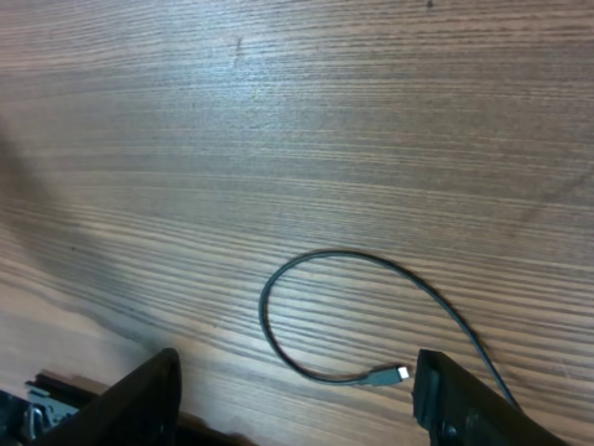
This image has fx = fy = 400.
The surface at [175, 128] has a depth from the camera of 309 mm.
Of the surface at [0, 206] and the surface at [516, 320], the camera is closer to the surface at [516, 320].
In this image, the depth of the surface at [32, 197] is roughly 406 mm.
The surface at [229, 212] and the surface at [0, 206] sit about 291 mm from each other.
